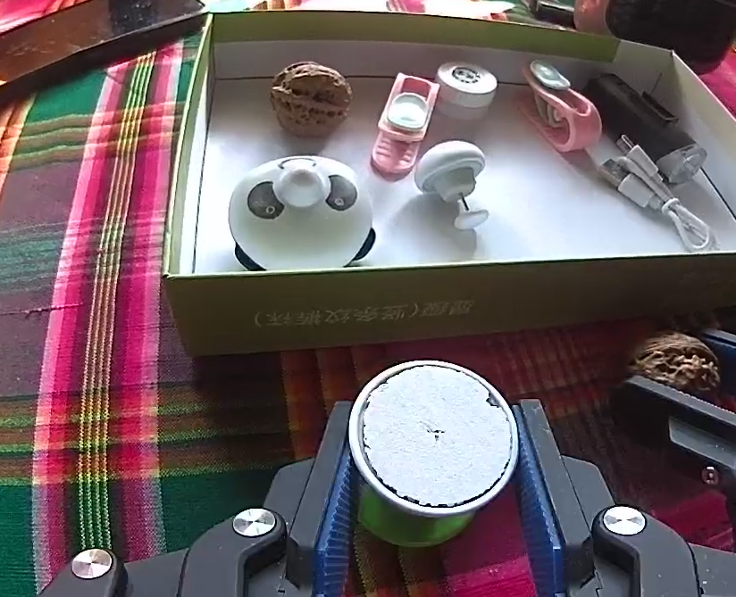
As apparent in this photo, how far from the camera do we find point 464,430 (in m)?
0.104

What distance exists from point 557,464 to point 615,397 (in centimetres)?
5.7

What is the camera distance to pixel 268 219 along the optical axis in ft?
0.531

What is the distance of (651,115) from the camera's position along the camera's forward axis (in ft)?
0.725

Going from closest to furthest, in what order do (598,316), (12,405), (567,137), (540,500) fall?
(540,500)
(12,405)
(598,316)
(567,137)

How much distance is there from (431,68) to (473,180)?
0.086 m

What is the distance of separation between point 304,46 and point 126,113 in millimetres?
84

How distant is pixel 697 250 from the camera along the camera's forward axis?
0.194 meters

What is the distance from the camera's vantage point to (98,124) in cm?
21.2

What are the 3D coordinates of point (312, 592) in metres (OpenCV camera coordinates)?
(-0.009, 0.043, 0.073)

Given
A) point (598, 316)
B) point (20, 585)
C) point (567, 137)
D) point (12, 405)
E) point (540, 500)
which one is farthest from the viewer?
point (567, 137)

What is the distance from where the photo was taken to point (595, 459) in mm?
146

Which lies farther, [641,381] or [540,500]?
[641,381]

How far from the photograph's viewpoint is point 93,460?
0.433 feet

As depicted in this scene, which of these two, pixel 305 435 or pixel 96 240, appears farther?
pixel 96 240

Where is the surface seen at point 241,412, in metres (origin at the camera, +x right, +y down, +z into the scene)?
(-0.035, 0.031, 0.146)

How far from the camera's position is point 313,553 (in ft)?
0.249

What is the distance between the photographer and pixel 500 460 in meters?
0.100

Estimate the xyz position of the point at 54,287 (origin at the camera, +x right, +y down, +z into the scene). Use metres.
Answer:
(-0.105, -0.003, 0.162)

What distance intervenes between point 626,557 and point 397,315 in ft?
0.300

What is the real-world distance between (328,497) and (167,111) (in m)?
0.190

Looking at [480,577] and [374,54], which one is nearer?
[480,577]

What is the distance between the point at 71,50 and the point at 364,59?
5.89 inches
